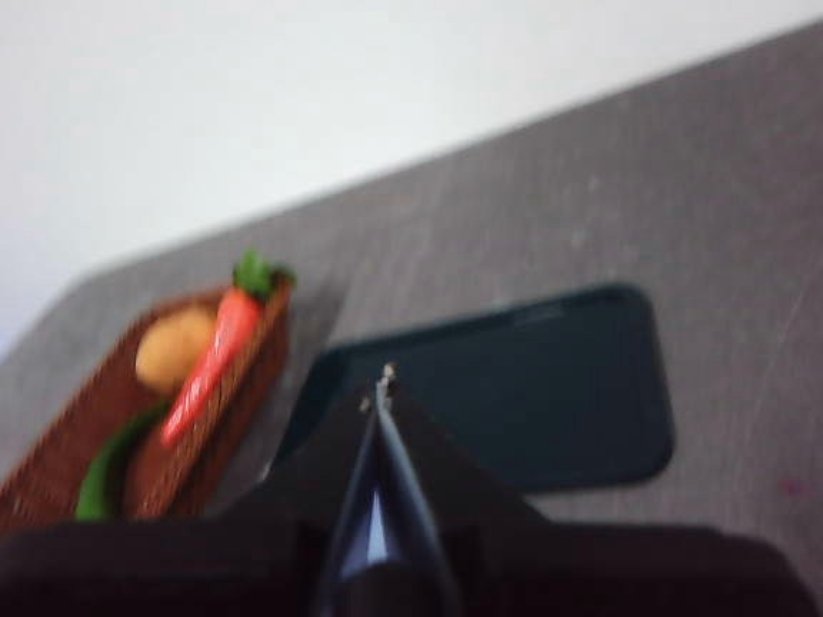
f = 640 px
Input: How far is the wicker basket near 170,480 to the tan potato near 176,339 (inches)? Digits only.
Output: 6.3
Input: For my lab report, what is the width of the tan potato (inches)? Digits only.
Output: 3.2
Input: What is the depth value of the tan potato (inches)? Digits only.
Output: 22.0
